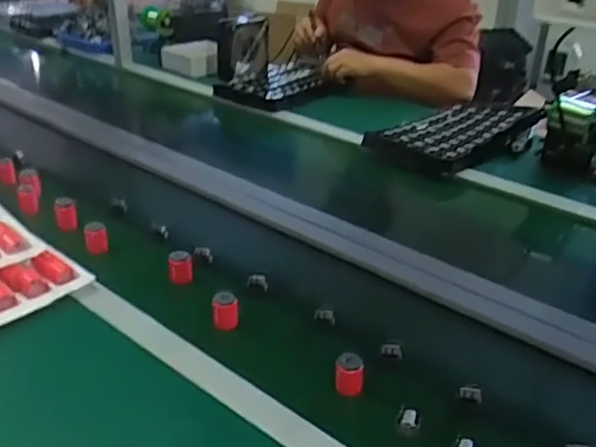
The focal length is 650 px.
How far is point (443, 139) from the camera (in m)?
1.417
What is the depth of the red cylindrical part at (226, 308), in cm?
85.1
